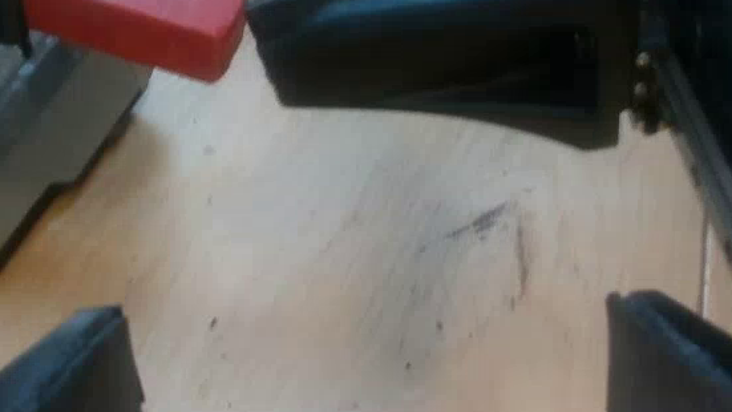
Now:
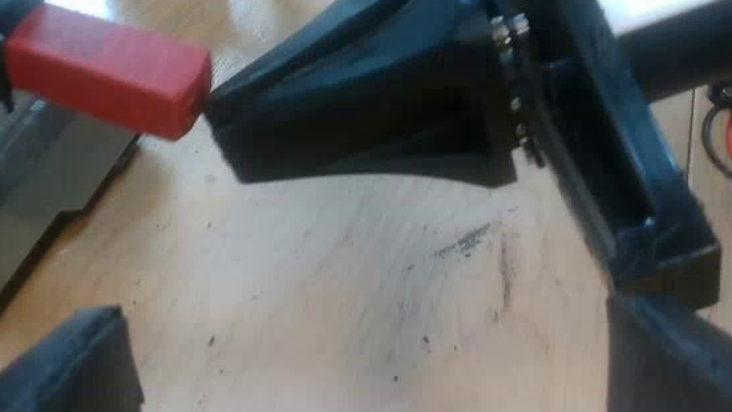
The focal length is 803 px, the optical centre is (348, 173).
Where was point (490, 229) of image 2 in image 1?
[506, 210]
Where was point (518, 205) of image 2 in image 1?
[536, 185]
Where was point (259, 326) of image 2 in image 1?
[263, 308]
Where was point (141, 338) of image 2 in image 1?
[137, 319]
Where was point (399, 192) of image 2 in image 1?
[409, 169]
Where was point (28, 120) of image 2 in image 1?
[17, 84]
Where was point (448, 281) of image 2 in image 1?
[462, 263]
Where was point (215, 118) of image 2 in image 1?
moved
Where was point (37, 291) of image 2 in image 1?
[25, 267]
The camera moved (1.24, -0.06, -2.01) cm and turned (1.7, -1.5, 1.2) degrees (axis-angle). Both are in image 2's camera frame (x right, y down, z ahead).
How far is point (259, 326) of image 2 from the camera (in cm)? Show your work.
Same point in image 1: (263, 308)
Lens distortion: small
Corrected for the turn = (263, 308) rotated by (-1.7, 1.5, -1.2) degrees = (287, 334)
Parallax in x = 287 − 259 = 28 px
Pixels from centre = 287 − 348 = -61 px
Depth = (focal length × move right − pixels from centre × move ahead) / parallax = (803 × 1.24 − (-61) × (-2.01)) / 28 = (995.72 − 122.61) / 28 = 873.11 / 28 = 31.2 cm
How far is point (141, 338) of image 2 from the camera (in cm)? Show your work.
Same point in image 1: (137, 319)
Lens distortion: small
Corrected for the turn = (137, 319) rotated by (-1.7, 1.5, -1.2) degrees = (161, 347)
Parallax in x = 161 − 141 = 20 px
Pixels from centre = 161 − 348 = -187 px
Depth = (focal length × move right − pixels from centre × move ahead) / parallax = (803 × 1.24 − (-187) × (-2.01)) / 20 = (995.72 − 375.87) / 20 = 619.85 / 20 = 31.0 cm
